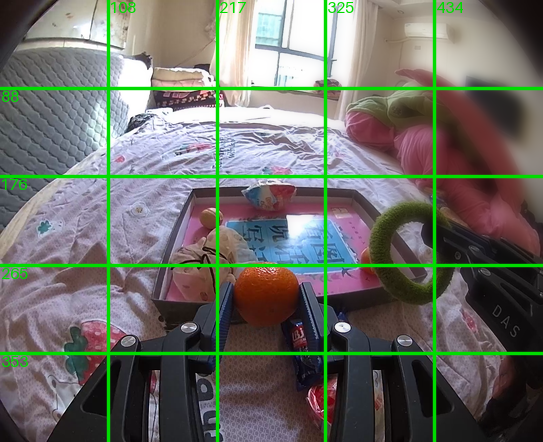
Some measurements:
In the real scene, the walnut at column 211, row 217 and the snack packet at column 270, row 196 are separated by 91 mm, point to point.
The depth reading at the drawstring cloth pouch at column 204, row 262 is 181 mm.
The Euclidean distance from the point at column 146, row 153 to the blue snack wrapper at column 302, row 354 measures 624 mm.
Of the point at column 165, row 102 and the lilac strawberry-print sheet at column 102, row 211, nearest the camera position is the lilac strawberry-print sheet at column 102, row 211.
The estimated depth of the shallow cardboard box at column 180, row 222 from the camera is 264 mm.
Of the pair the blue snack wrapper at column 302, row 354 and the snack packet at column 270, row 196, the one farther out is the snack packet.
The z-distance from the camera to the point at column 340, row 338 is 69 mm.
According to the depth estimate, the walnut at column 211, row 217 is 277 mm from the camera.
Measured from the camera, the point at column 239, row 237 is 213 mm away.
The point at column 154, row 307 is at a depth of 183 mm.
